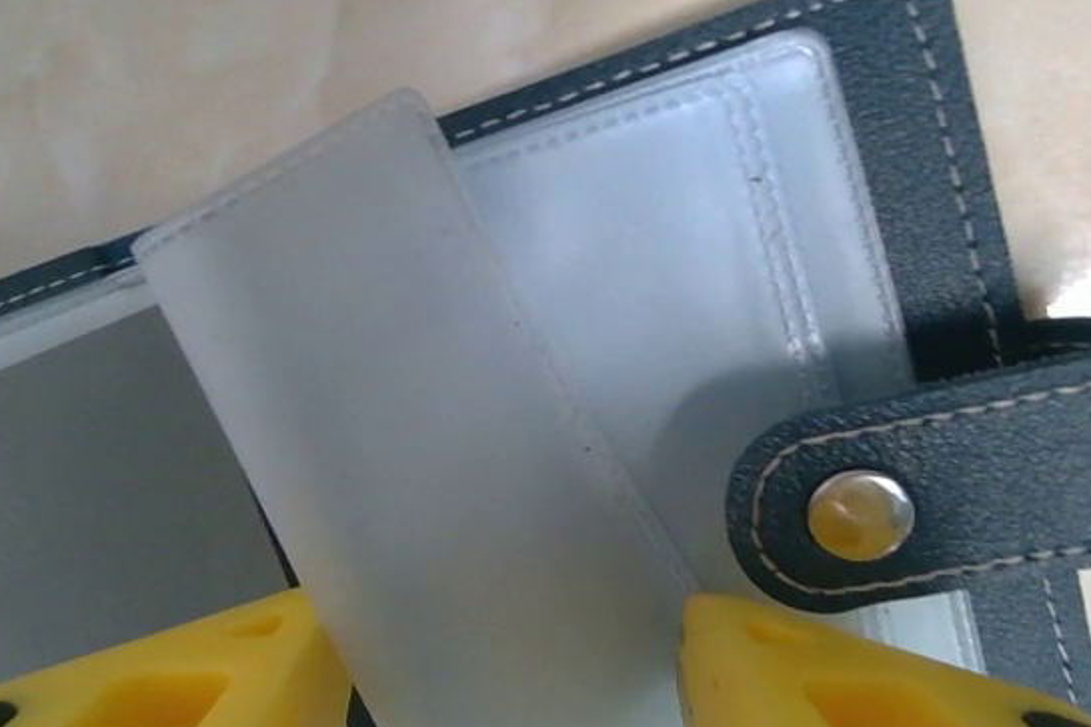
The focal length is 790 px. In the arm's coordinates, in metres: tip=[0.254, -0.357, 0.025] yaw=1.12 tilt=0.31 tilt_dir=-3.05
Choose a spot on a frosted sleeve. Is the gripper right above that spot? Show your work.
Frosted sleeve: at (405, 397)
Spot straight below the gripper: (516, 628)
Gap right in the picture ≈ -0.010 m
Gap up in the picture ≈ 0.030 m
Picture right, in the arm's axes = (cos(yaw), sin(yaw)) = (cos(1.12), sin(1.12)) = (0.436, 0.900)
Picture up, in the arm's axes = (-sin(yaw), cos(yaw)) = (-0.900, 0.436)
Move = gap right × picture right + gap up × picture up = -0.010 × (0.436, 0.900) + 0.030 × (-0.900, 0.436) = (-0.031, 0.004) m
Goal = tip + move = (0.254, -0.357) + (-0.031, 0.004) = (0.223, -0.353) m
Length of the move = √((-0.031)² + 0.004²) = 0.031 m
Lined up (within 0.02 m)? 0.031 ≥ 0.02, so no
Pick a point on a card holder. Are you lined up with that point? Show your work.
Card holder: at (893, 77)
Spot straight below the gripper: (516, 628)
Gap right in the picture ≈ 0.038 m
Gap up in the picture ≈ 0.063 m
Picture right, in the arm's axes = (cos(yaw), sin(yaw)) = (cos(1.12), sin(1.12)) = (0.436, 0.900)
Picture up, in the arm's axes = (-sin(yaw), cos(yaw)) = (-0.900, 0.436)
Move = gap right × picture right + gap up × picture up = 0.038 × (0.436, 0.900) + 0.063 × (-0.900, 0.436) = (-0.040, 0.062) m
Goal = tip + move = (0.254, -0.357) + (-0.040, 0.062) = (0.214, -0.295) m
Length of the move = √((-0.040)² + 0.062²) = 0.074 m
Lined up (within 0.02 m)? 0.074 ≥ 0.02, so no
